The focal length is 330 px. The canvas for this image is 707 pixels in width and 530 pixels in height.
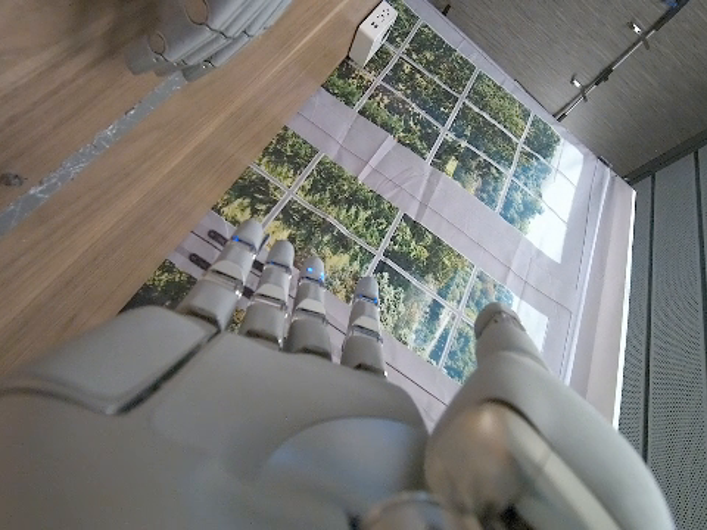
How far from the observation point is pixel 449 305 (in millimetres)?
645

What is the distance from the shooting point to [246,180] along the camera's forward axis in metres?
0.599

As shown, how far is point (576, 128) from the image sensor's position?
6.183 ft

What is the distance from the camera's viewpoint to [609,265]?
2.754ft

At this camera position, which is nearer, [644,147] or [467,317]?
[467,317]

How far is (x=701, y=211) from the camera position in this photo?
1469 mm

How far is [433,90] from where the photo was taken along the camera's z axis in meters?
0.849

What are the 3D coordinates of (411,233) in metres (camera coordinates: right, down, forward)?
(0.121, -0.059, 0.674)

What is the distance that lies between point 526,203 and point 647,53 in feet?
4.608

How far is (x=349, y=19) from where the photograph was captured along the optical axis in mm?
660

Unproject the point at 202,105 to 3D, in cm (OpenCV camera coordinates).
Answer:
(-16.5, -16.1, 37.2)

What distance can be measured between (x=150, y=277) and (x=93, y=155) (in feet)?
0.850

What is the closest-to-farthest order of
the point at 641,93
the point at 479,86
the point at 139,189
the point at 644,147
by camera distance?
1. the point at 139,189
2. the point at 479,86
3. the point at 641,93
4. the point at 644,147

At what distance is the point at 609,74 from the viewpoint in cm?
162.5

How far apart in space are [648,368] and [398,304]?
137.5cm

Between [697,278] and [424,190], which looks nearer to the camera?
[424,190]

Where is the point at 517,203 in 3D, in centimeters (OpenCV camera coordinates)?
(40.8, -13.9, 80.1)

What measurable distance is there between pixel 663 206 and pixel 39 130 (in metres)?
2.342

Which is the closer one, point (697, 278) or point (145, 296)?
point (145, 296)

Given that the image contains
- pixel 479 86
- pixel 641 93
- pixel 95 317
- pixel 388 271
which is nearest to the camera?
pixel 95 317

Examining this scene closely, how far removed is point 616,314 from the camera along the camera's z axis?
2.581ft

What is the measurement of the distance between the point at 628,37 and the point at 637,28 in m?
0.040

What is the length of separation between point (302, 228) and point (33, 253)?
370 mm
